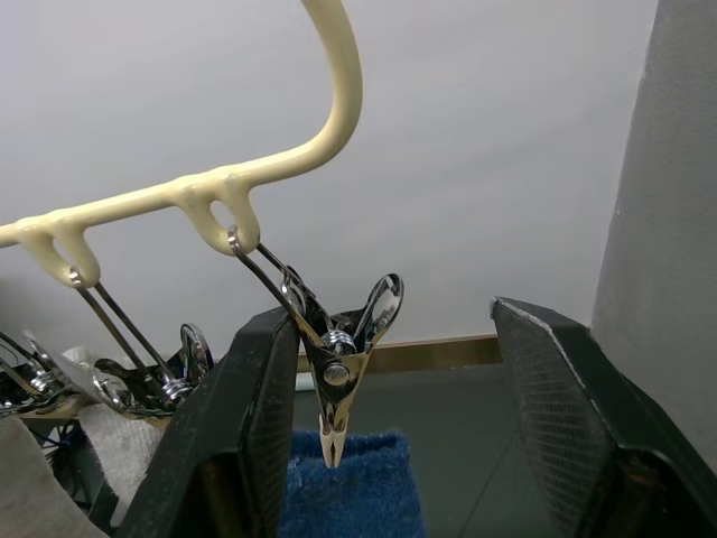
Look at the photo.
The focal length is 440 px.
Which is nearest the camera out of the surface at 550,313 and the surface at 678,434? the surface at 678,434
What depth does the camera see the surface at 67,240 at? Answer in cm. about 12.9cm
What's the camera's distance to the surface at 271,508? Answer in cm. about 7.2cm
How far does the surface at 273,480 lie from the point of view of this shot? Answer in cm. about 7.3cm
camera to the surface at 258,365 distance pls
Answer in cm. about 7.3cm
